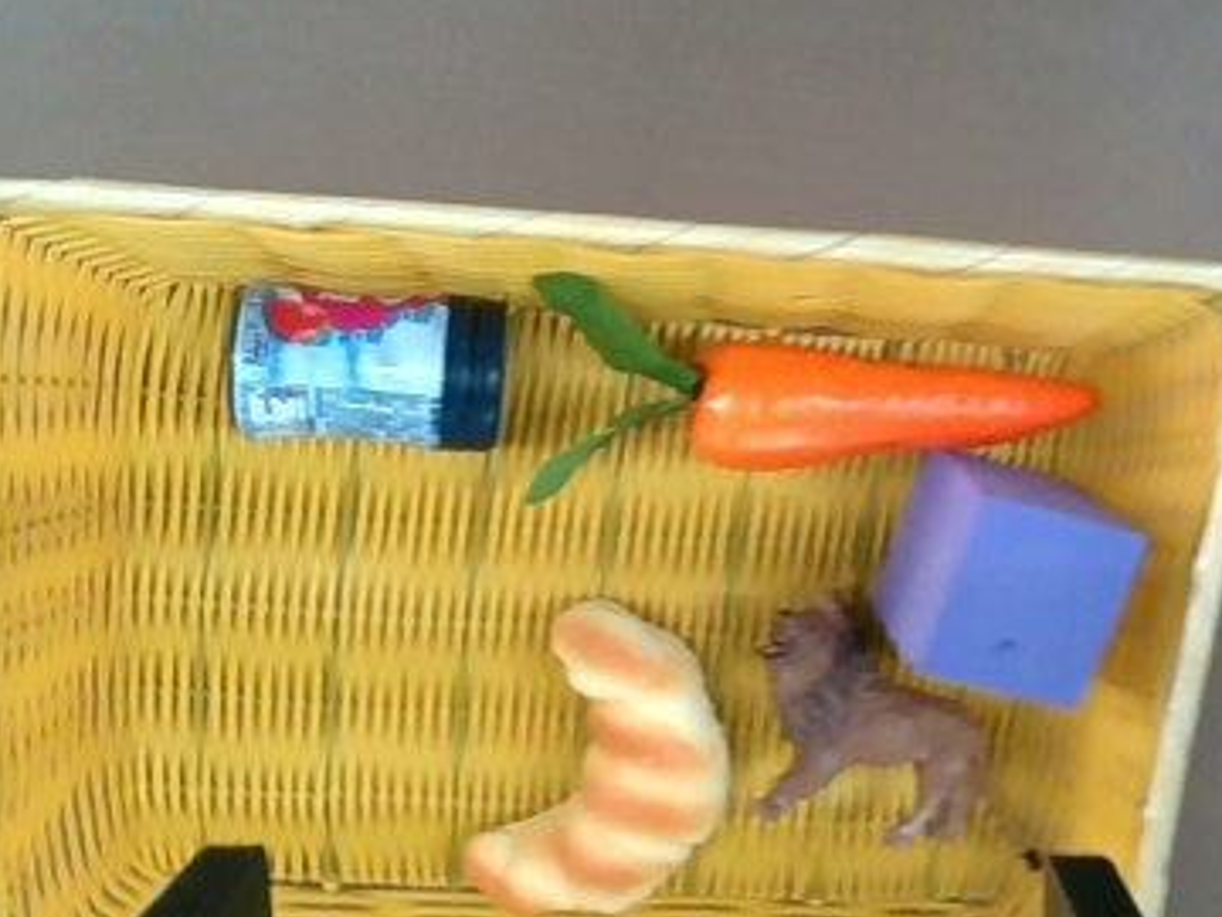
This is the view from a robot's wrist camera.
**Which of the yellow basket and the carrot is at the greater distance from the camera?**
the carrot

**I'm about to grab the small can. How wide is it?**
approximately 4.3 cm

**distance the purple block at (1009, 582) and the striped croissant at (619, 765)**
approximately 14.5 cm

